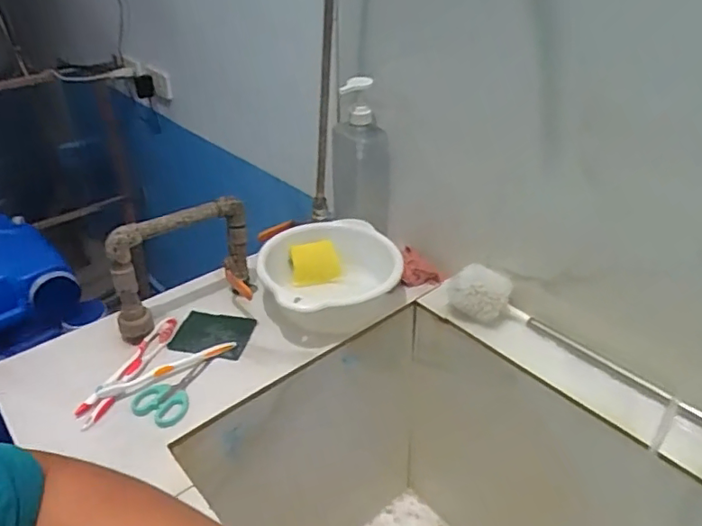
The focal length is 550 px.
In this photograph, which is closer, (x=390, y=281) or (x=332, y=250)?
(x=390, y=281)

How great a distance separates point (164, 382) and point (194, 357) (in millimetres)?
53

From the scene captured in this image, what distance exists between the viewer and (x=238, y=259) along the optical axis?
0.806m

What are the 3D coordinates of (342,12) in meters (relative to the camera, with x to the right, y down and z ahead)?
(-0.013, -0.391, 0.861)

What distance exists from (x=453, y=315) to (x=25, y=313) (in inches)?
45.22

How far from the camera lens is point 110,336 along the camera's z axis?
752 millimetres

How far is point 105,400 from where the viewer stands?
0.650 m

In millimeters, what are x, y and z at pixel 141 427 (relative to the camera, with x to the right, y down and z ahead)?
(-243, 190, 630)

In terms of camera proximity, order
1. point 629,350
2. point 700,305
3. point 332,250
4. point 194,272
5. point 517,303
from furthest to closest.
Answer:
point 194,272 → point 332,250 → point 517,303 → point 629,350 → point 700,305

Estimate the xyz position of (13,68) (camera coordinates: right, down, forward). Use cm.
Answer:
(-102.3, -58.8, 163.4)

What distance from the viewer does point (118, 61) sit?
5.035 ft

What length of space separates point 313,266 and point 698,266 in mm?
505

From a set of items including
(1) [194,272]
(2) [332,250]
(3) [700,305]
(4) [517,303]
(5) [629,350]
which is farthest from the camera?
(1) [194,272]

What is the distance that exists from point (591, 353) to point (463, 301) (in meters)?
0.178

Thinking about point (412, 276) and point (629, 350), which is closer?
point (629, 350)

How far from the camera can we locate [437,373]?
878 mm

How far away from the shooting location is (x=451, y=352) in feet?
2.777

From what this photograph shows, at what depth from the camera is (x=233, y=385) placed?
68.3cm

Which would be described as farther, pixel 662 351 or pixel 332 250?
pixel 332 250

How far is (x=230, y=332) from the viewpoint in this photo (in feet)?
2.502

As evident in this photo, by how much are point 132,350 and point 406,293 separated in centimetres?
41.3

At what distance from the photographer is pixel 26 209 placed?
1.754 meters

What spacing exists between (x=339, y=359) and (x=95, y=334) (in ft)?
1.112
